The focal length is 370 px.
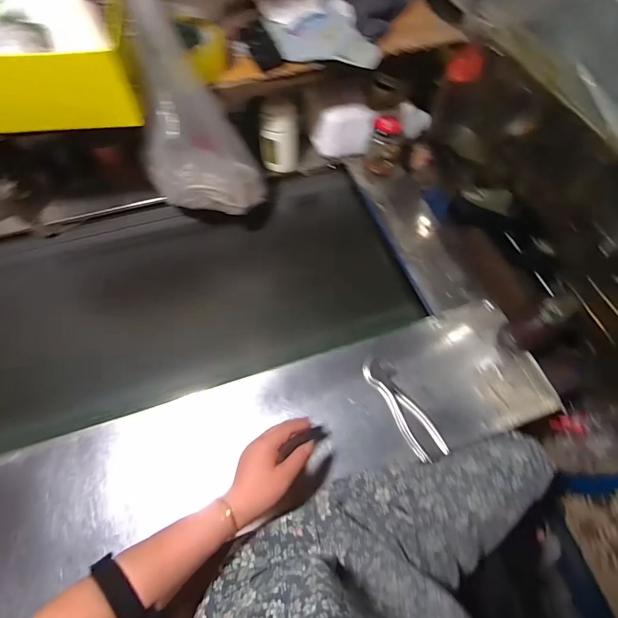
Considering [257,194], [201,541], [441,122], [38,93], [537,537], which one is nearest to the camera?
[201,541]

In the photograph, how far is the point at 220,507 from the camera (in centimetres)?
43.6

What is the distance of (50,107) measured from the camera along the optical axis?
542 millimetres

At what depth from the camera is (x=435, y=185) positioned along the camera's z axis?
99.6 cm

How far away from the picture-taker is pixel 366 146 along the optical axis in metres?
0.86

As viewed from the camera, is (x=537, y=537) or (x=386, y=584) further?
(x=537, y=537)

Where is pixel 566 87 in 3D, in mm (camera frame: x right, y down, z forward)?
(415, -357, 561)

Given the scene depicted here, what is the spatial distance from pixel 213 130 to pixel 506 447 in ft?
2.37

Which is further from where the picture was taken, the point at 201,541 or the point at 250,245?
the point at 250,245

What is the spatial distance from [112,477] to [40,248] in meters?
0.56

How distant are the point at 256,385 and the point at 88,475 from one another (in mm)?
276

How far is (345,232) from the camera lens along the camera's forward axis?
88.2 centimetres

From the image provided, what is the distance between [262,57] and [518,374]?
73.6 centimetres

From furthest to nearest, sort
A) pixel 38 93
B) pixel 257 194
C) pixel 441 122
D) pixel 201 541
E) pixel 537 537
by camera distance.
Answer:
pixel 537 537, pixel 441 122, pixel 257 194, pixel 38 93, pixel 201 541

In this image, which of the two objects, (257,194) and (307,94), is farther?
(307,94)

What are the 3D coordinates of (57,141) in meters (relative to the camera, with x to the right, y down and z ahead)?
(-0.545, -0.367, 0.812)

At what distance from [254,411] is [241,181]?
1.448 ft

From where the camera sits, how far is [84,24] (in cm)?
57.3

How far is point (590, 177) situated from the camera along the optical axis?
2.139ft

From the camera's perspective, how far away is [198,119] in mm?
616

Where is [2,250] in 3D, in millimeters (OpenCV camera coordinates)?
(-665, -130, 826)

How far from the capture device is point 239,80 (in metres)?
0.63

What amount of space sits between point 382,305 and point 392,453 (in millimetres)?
342
